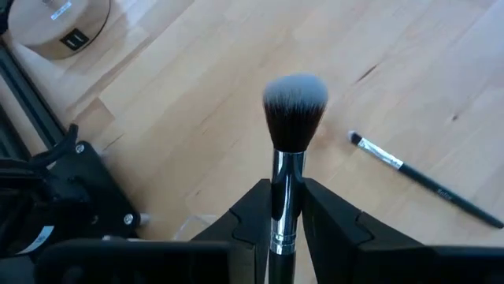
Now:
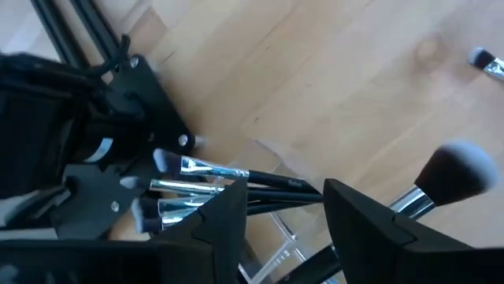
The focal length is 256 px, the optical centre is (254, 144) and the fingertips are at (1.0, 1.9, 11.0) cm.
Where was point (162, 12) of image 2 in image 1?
[109, 103]
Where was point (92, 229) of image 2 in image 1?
out of view
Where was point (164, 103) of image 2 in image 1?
[109, 184]
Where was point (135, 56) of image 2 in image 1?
[81, 143]
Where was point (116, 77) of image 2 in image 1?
[59, 163]
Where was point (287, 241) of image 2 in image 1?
out of view
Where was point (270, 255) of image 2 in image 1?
out of view
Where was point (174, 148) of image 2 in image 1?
[120, 230]
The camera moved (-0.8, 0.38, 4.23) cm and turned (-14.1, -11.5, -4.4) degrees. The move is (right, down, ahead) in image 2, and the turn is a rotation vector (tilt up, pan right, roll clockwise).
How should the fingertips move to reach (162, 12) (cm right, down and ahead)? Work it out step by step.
Same point in image 1: (109, 103)
Lens distortion: small
Corrected for the turn = (109, 103) rotated by (14.1, 11.5, 4.4) degrees = (169, 32)
Parallax in y = 32 - 12 = 20 px
Pixels from centre = 32 - 144 = -112 px
Depth = (focal length × move down - pixels from centre × move ahead) / parallax = (256 × 0.38 - (-112) × 4.23) / 20 = (97.28 - (-473.76)) / 20 = 571.04 / 20 = 28.6 cm
Right of the camera ≈ -10.4 cm
Down from the camera ≈ -15.0 cm
From the fingertips = (right, down, depth) - fingertips = (-10.4, -15.0, 28.6) - (1.0, 1.9, 11.0) = (-11.4, -16.9, 17.6) cm
Would the fingertips close on that exact spot? no
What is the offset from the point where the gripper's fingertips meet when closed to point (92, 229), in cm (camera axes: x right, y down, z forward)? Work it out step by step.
Same point in image 1: out of view, so can't triangulate
Depth by eye ≈ 26.3 cm
Right of the camera ≈ -16.9 cm
Down from the camera ≈ 8.7 cm
From the fingertips = (right, down, depth) - fingertips = (-16.9, 8.7, 26.3) - (1.0, 1.9, 11.0) = (-17.9, 6.8, 15.3) cm
Would the fingertips close on that exact spot? no
